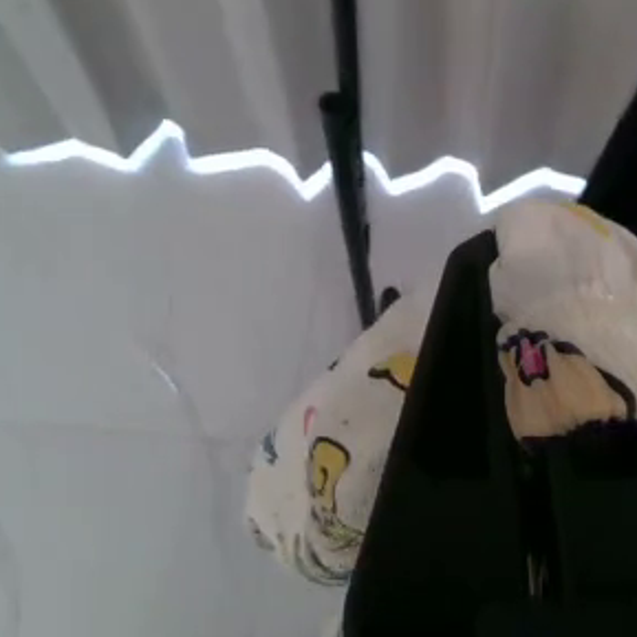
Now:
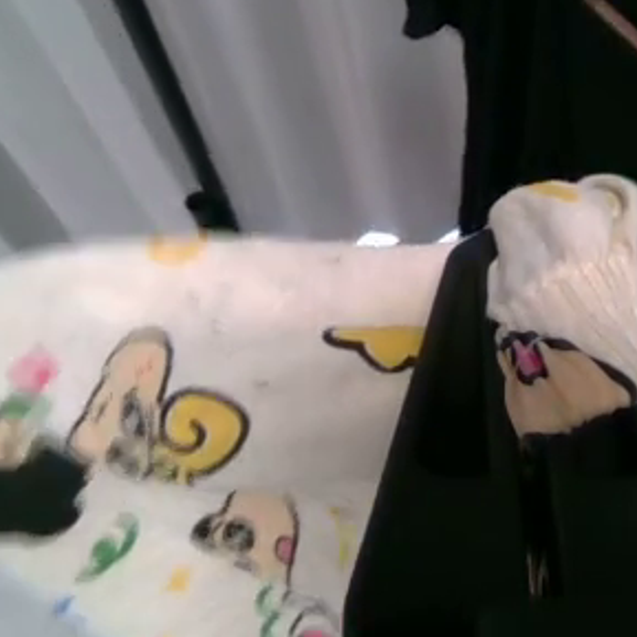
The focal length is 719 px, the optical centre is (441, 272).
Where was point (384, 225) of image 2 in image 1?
[470, 158]
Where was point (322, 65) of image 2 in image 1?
out of view
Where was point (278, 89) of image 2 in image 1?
out of view
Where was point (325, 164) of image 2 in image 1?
[430, 81]
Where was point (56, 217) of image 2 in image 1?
[147, 68]
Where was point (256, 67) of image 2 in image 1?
out of view
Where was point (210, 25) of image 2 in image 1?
out of view
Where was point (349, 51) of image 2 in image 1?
out of view
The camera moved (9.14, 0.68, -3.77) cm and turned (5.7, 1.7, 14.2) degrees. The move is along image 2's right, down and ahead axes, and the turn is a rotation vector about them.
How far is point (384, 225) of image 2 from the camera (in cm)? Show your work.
Same point in image 1: (470, 158)
Lens distortion: small
Corrected for the turn = (470, 158) rotated by (-5.7, -1.7, -14.2) degrees = (429, 229)
Shift in x = 429 - 384 = 45 px
Pixels from centre = 429 - 441 = -12 px
Depth = (focal length * move right - pixels from centre * move ahead) / shift = (719 * 9.14 - (-12) * (-3.77)) / 45 = (6571.66 - 45.24) / 45 = 6526.42 / 45 = 145.0 cm
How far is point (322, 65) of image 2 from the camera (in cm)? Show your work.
Same point in image 1: out of view, so can't triangulate
Estimated depth ≈ 115.3 cm
